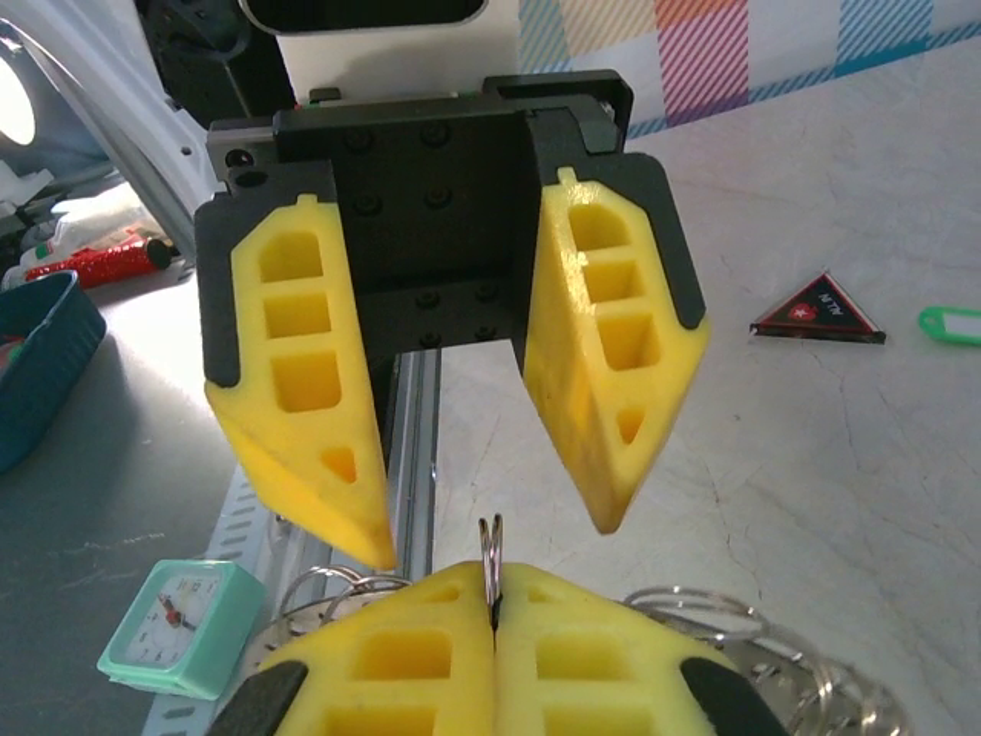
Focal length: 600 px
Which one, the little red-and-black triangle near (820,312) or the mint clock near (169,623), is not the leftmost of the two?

The little red-and-black triangle

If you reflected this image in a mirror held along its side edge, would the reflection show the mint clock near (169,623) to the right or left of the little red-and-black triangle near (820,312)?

Right

